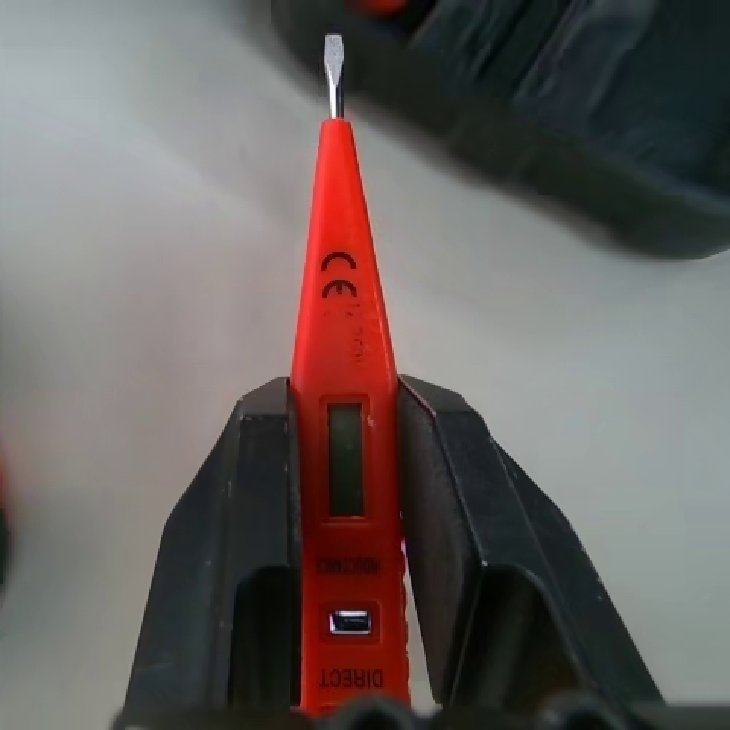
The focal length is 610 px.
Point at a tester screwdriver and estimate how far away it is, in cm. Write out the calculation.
Pixel: (342, 382)
Opposite edges: (290, 376), (395, 372)
Apparent size = √((395 - 290)² + (376 - 372)²) = 105 px
True size ≈ 1.5 cm
Depth = focal length · true size / apparent size = 610 · 1.5 / 105 = 8.7 cm
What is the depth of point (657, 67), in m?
0.135
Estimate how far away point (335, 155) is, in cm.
9.8
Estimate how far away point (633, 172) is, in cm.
11.2
